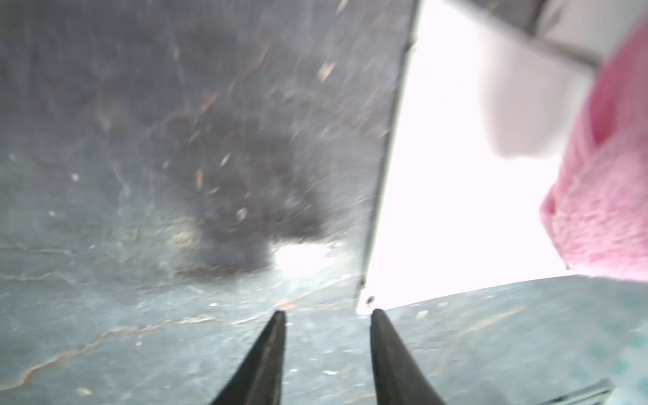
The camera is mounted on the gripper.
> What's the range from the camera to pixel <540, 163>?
6.0 inches
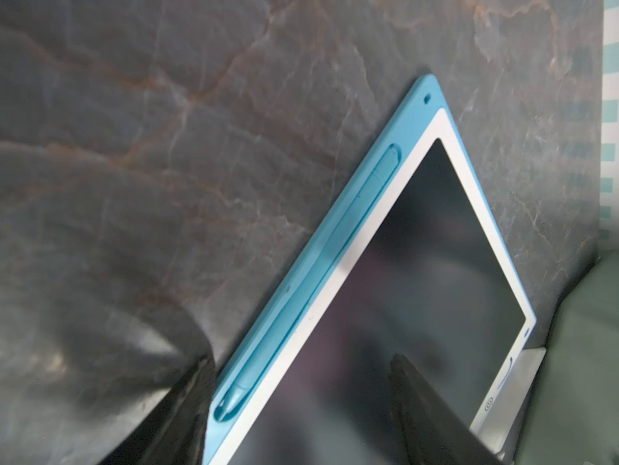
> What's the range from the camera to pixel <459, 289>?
6.9 inches
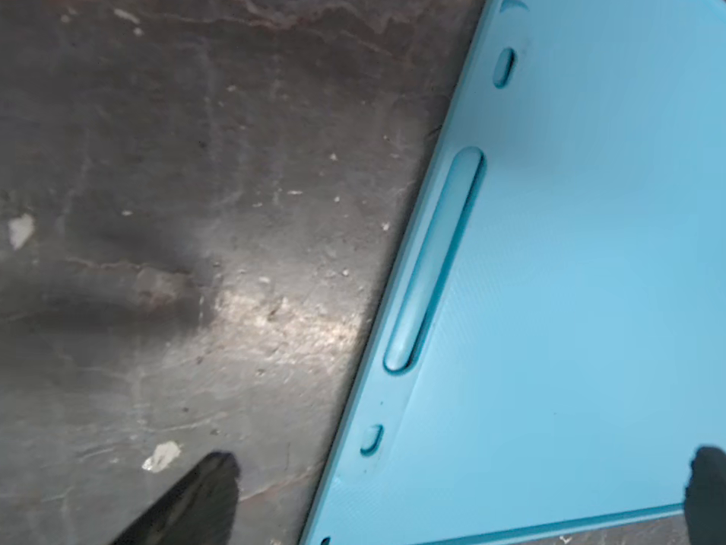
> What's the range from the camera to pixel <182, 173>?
4.4 inches
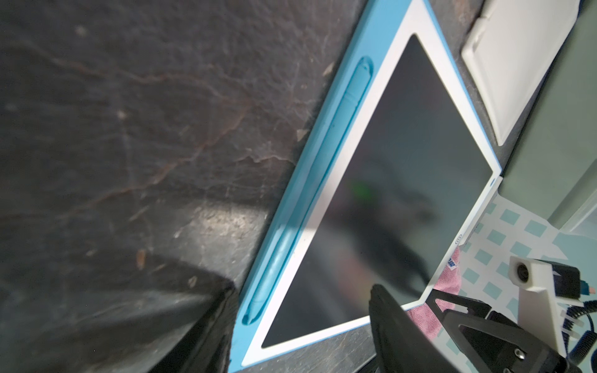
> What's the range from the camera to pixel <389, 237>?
6.3 inches
